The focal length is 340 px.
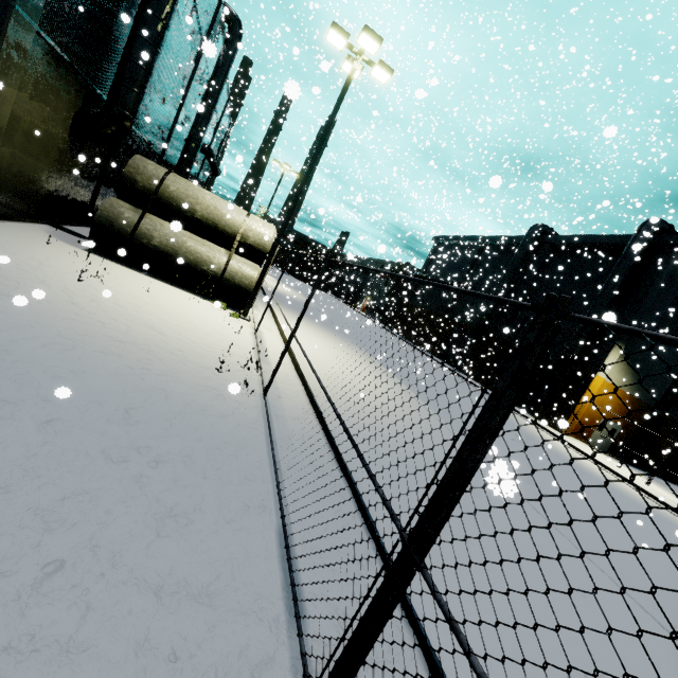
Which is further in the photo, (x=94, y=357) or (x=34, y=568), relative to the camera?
(x=94, y=357)

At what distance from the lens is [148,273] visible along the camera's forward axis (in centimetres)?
1243

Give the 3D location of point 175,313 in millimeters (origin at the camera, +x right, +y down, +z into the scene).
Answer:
(-4541, -720, 9406)

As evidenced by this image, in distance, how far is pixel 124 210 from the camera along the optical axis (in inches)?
457

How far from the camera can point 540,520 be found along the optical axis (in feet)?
23.1

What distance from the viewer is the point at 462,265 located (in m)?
44.2

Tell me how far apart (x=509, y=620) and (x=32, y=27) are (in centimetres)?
1498

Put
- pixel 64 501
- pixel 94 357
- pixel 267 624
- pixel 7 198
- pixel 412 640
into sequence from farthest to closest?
pixel 7 198, pixel 94 357, pixel 412 640, pixel 64 501, pixel 267 624

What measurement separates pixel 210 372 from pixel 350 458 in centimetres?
322

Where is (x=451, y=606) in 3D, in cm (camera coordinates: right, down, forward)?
(119, 282, 357)

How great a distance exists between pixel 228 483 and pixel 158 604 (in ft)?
5.05

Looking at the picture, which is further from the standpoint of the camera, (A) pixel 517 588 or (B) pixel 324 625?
(A) pixel 517 588

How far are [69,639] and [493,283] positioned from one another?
41405mm

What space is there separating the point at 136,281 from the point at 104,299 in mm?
3082

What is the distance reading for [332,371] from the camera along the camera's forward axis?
10.8 m

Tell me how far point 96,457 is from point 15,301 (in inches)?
128

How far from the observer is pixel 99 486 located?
315 cm

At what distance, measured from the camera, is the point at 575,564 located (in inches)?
232

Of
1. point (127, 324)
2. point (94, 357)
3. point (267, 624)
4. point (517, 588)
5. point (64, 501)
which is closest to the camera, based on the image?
point (267, 624)

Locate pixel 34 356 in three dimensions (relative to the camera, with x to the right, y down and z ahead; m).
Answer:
(-4.09, 0.23, 4.55)

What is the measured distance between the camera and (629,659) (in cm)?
413

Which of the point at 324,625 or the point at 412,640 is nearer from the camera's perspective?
the point at 324,625

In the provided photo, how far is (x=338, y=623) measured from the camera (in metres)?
2.97
